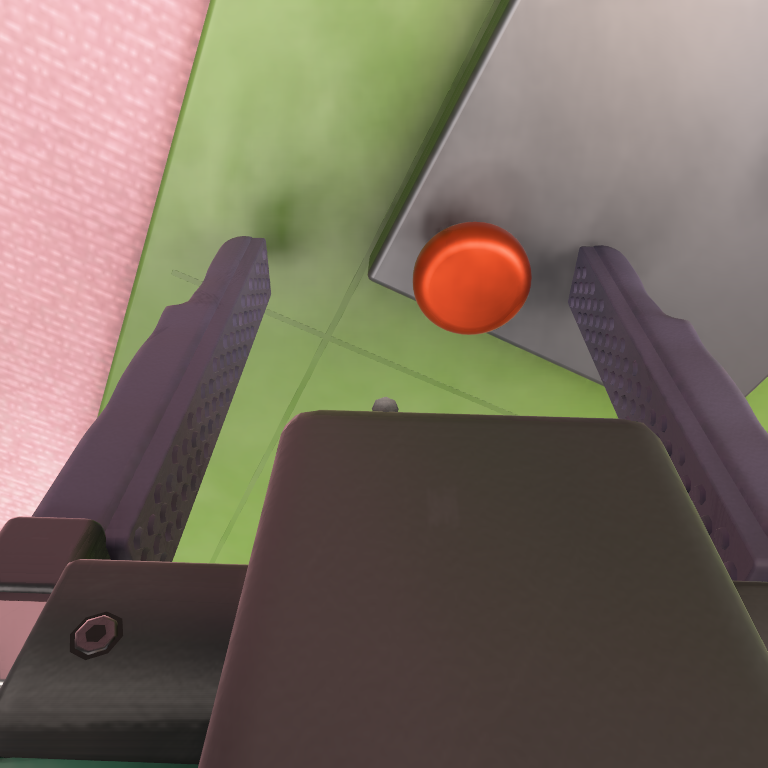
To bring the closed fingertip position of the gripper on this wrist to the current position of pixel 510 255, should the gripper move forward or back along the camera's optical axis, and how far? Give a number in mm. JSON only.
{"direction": "back", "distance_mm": 26}

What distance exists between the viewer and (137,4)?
150mm

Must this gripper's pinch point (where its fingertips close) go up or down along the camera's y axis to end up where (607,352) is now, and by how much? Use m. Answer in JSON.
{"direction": "down", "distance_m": 0.023}

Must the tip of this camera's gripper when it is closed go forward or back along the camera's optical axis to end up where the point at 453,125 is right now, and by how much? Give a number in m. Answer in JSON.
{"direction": "back", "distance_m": 0.022}

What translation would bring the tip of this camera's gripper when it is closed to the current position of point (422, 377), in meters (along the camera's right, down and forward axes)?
(0.003, 0.028, 0.038)

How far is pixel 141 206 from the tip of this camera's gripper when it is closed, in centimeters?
8.4

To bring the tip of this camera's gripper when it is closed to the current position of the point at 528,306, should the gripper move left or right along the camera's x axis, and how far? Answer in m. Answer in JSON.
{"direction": "right", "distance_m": 0.030}

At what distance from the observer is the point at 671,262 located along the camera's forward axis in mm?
162

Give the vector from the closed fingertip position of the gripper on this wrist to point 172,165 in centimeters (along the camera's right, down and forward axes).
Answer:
(-6.6, -2.8, 0.0)

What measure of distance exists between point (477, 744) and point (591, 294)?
0.13 meters

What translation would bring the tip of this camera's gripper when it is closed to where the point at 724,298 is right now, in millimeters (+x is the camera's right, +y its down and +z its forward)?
(82, 7, 2)

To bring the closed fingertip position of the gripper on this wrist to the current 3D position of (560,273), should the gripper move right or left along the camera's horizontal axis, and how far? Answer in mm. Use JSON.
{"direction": "right", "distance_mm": 37}

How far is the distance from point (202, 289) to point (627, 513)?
0.373 feet

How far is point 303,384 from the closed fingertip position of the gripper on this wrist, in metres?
0.06

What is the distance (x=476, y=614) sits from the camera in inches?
1.42

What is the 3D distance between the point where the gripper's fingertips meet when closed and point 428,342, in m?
0.04

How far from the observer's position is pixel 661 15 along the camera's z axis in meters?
0.13

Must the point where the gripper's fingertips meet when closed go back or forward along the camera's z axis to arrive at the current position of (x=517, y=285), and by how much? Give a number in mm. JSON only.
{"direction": "back", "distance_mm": 22}

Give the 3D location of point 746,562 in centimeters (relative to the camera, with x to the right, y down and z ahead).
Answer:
(4.8, 2.3, 8.2)

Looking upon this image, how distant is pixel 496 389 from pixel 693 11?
0.372 feet
